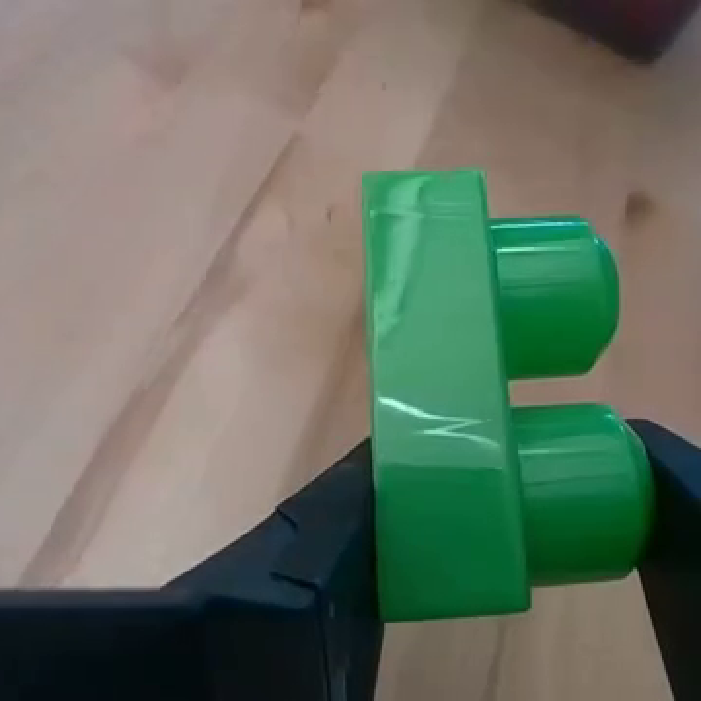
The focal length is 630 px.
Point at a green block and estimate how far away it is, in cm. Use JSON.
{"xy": [513, 485], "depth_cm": 7.3}
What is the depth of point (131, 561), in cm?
15.1
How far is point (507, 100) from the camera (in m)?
0.29
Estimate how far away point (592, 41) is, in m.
0.34
